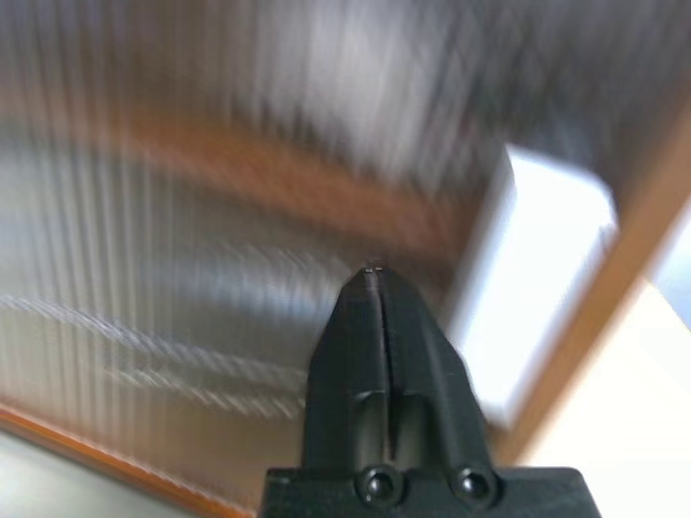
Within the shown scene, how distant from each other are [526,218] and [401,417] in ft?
0.174

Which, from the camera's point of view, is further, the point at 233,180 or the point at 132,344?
the point at 132,344

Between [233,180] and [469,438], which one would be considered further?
[233,180]

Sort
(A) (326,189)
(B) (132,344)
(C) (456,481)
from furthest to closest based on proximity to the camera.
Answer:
1. (B) (132,344)
2. (A) (326,189)
3. (C) (456,481)

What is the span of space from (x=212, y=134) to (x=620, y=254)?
0.104 m

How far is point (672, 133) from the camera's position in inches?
3.42

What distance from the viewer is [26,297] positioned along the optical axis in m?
0.174

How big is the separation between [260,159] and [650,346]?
132 millimetres

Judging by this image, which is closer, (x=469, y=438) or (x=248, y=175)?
(x=469, y=438)

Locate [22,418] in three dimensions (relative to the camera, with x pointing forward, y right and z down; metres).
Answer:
(0.216, -0.162, 0.082)

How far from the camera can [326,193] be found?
11.2 cm

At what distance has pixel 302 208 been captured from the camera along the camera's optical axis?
115 mm

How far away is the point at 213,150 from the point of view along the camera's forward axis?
0.376ft

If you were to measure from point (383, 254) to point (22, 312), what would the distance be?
0.533 ft

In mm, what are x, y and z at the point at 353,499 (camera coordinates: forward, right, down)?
(58, 2, 33)

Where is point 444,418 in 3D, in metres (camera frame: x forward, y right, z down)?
(0.066, 0.016, 0.025)

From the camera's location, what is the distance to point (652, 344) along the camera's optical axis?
133 millimetres

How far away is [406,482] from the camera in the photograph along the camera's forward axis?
57mm

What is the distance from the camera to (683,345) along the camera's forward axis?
5.15 inches

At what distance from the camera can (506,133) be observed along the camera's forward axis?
0.100 metres

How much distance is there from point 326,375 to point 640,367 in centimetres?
12.1

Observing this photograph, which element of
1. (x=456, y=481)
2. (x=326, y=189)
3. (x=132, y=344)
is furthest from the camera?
(x=132, y=344)
